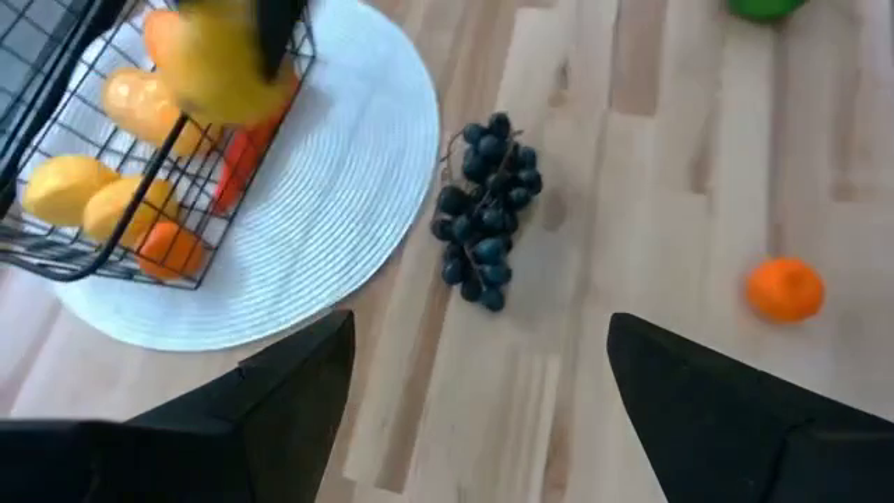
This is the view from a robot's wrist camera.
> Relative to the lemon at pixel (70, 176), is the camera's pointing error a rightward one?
yes
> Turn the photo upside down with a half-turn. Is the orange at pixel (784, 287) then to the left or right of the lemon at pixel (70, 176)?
left
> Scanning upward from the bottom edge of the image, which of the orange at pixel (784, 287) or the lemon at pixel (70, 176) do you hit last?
the lemon
